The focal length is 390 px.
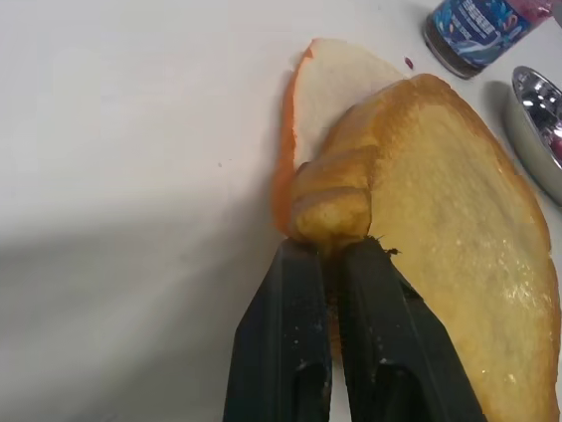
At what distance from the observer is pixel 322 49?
185 millimetres

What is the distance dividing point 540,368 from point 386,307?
101 mm

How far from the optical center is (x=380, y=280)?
7.3 centimetres

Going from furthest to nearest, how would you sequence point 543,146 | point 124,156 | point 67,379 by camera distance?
1. point 543,146
2. point 124,156
3. point 67,379

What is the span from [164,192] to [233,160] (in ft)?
0.091

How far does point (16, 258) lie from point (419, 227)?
10.8 cm

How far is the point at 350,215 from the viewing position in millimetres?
84

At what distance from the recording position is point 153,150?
0.395 ft

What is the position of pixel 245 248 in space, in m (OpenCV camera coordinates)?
(-0.011, 0.011, 0.121)

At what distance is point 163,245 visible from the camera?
0.109 m

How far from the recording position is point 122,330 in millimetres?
95

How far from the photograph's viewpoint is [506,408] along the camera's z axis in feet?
0.381

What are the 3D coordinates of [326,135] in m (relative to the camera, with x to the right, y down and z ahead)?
(0.017, -0.029, 0.151)

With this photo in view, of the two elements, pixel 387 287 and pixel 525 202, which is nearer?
pixel 387 287

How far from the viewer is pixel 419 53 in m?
0.266

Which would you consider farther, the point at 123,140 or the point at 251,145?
the point at 251,145

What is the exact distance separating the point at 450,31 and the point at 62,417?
0.297 metres

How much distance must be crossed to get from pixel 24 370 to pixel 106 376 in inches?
0.63

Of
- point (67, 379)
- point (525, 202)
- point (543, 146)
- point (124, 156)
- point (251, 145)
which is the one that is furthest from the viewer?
point (543, 146)

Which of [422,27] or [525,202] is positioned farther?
[422,27]

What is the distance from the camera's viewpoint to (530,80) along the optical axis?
0.314m

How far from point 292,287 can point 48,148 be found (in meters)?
0.077

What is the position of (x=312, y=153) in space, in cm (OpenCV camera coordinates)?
(1.2, -2.1, 14.6)
